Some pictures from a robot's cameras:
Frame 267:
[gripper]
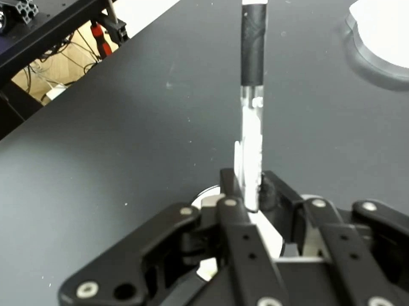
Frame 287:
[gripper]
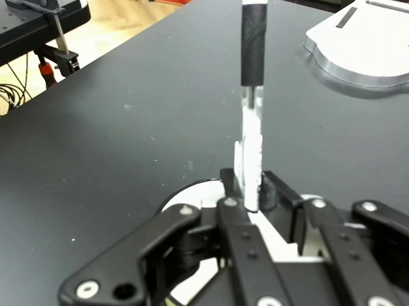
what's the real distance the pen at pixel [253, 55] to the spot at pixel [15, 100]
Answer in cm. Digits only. 141.4
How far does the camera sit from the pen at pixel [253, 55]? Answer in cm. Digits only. 13.4
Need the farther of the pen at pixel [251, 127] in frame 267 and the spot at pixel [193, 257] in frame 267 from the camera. pen at pixel [251, 127] in frame 267
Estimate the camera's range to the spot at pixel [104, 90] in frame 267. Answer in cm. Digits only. 47.3
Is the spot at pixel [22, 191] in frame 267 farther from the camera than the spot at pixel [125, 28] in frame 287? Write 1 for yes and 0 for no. 0
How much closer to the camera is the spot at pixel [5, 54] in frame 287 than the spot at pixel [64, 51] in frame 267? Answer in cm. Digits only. 111.1
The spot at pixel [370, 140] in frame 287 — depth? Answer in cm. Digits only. 38.1
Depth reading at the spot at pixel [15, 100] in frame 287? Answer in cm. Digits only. 128.1
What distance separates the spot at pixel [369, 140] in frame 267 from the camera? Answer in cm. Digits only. 42.0
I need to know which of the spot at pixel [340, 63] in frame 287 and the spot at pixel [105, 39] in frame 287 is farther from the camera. spot at pixel [105, 39] in frame 287
